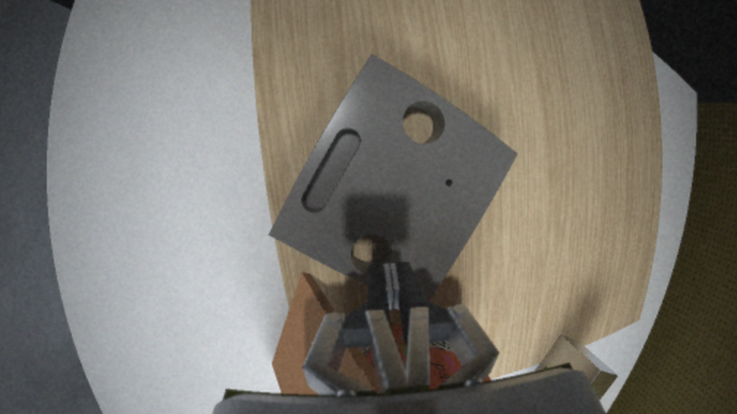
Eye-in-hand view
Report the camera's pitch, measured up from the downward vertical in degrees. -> About 11°.
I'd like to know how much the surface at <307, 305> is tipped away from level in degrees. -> About 67°.
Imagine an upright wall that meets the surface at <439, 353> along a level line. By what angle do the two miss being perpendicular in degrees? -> About 90°.
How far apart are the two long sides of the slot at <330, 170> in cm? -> About 1.6 centimetres.
